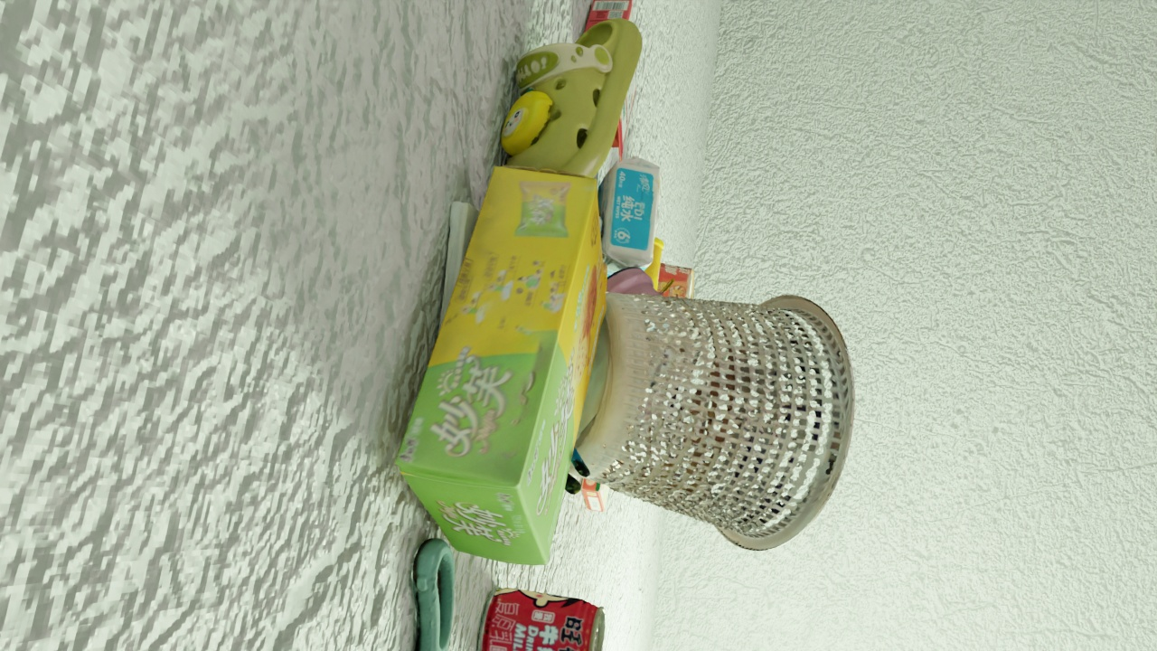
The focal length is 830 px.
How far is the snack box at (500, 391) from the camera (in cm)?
53.1
